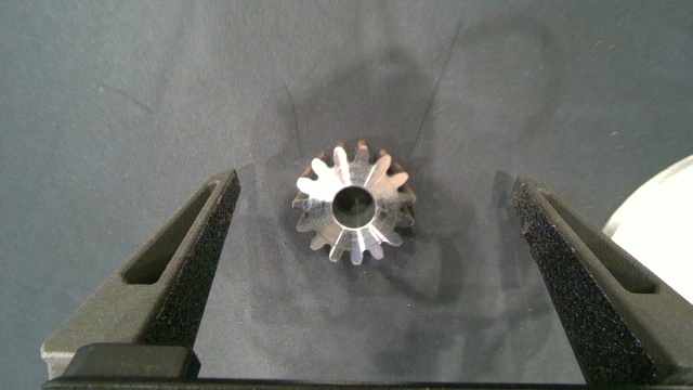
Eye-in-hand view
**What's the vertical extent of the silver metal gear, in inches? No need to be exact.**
1 inch

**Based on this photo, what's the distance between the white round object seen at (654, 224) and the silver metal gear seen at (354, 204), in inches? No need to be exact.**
5 inches

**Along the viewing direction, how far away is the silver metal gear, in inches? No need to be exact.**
5 inches

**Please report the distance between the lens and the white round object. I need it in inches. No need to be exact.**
5 inches

